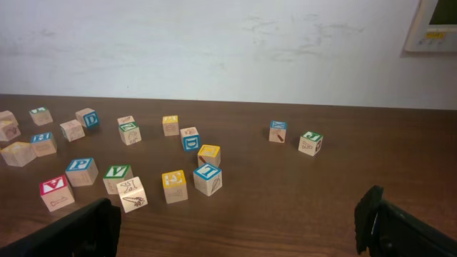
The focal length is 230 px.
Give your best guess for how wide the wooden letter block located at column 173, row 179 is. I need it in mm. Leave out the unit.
31

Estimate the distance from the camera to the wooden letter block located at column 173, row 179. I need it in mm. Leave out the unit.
327

